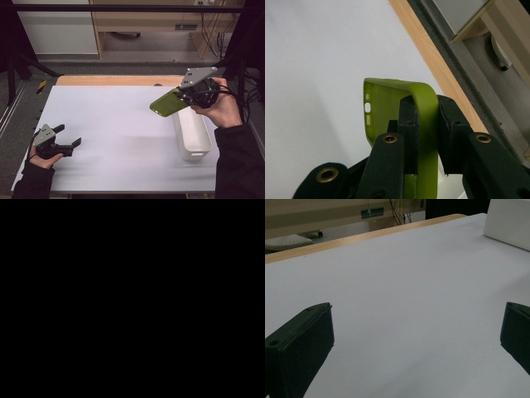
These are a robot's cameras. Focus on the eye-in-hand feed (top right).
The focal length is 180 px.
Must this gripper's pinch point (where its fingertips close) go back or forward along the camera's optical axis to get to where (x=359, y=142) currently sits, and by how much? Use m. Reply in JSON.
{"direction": "forward", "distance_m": 0.240}

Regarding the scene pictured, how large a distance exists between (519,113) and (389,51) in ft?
5.226

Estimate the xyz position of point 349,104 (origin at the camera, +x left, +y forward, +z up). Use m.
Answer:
(0.096, 0.375, -0.011)

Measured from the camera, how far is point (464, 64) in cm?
153.0

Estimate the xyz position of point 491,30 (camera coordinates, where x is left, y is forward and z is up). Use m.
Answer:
(-0.713, 1.309, 0.518)

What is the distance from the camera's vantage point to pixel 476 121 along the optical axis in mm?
518

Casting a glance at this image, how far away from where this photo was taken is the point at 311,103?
1.142 ft

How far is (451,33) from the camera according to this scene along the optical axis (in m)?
1.546

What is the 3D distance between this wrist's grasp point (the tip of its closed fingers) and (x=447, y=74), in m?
0.468

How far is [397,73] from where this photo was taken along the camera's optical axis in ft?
1.488

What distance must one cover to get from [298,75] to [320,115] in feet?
0.295

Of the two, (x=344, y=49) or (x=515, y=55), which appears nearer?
(x=344, y=49)

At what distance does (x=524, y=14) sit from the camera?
43.32 inches

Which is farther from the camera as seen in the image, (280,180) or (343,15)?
(343,15)

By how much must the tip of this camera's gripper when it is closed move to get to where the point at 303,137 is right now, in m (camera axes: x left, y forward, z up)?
(0.179, 0.210, -0.057)

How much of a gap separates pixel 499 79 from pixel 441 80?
1392 mm

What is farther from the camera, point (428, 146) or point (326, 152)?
point (326, 152)

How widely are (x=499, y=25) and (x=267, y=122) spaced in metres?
1.458

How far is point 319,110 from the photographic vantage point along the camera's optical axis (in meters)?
0.348

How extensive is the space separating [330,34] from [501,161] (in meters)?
0.446

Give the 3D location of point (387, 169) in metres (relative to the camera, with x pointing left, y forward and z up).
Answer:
(0.003, 0.055, -0.021)

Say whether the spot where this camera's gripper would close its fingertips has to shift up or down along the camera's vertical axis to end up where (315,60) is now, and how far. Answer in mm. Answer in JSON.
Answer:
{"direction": "up", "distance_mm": 88}

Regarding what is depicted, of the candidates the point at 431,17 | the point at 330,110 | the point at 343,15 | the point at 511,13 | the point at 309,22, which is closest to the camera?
the point at 330,110

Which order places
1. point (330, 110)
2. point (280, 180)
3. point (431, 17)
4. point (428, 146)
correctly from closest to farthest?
point (428, 146) < point (280, 180) < point (330, 110) < point (431, 17)

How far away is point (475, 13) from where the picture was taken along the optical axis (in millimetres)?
1333

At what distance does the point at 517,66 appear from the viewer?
122.8 cm

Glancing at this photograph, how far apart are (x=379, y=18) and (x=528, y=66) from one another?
1.163m
